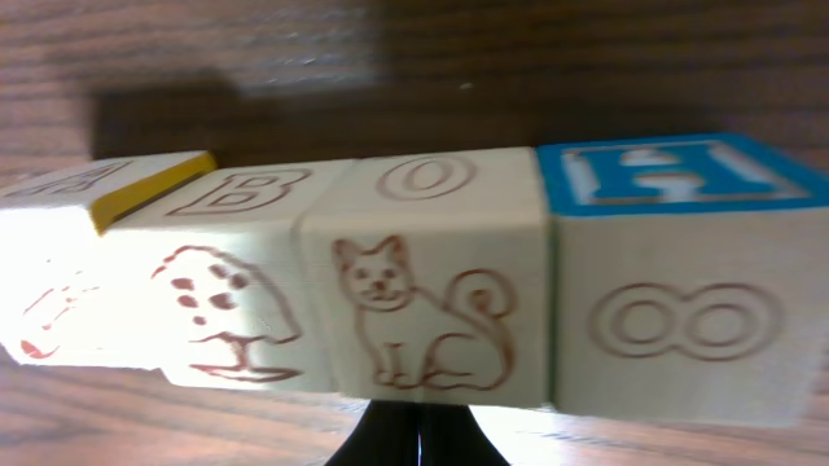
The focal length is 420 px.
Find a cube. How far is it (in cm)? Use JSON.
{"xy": [216, 317], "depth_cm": 5.9}
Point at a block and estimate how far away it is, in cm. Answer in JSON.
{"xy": [424, 228], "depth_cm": 4.7}
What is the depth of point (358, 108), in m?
0.073
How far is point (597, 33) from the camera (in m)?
0.062
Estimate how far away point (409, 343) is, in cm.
5.3
